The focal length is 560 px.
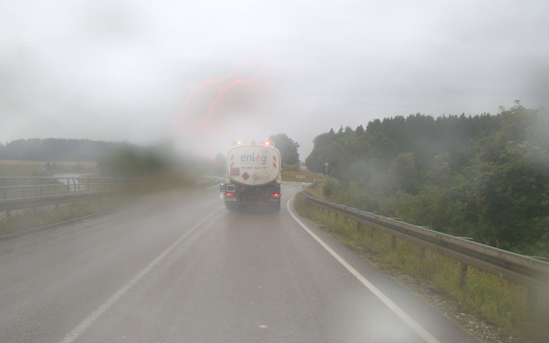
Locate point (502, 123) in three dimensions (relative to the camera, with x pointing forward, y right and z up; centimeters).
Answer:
(1580, 639, 127)

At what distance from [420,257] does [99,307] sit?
585cm

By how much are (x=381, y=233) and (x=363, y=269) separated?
8.62 ft

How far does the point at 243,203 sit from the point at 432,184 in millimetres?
10021

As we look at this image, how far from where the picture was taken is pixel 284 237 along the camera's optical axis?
23864 millimetres

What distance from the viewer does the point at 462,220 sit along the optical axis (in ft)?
49.8

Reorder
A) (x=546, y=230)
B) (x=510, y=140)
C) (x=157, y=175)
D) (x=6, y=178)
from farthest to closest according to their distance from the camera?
(x=157, y=175)
(x=6, y=178)
(x=510, y=140)
(x=546, y=230)

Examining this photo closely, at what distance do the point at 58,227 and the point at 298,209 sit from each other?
10510 millimetres

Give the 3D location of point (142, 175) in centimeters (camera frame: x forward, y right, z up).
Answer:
(7344, -1734, -52)

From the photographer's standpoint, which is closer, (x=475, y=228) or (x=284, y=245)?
(x=475, y=228)

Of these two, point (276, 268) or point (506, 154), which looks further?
point (276, 268)

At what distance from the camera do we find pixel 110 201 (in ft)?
81.6

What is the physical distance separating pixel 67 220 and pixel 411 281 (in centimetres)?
1284

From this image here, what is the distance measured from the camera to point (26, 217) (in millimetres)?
14934

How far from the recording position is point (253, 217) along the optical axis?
2394 centimetres

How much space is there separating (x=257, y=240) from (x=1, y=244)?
496 inches

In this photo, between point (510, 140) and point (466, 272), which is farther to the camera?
point (510, 140)

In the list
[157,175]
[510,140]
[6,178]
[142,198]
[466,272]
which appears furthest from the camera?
[157,175]

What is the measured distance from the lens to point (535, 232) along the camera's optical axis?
580 inches

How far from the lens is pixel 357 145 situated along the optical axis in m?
48.3

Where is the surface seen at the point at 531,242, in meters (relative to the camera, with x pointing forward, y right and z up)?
(14.66, 6.70, -1.77)

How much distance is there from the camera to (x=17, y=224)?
14.4 m

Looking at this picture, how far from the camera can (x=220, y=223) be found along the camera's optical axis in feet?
78.3
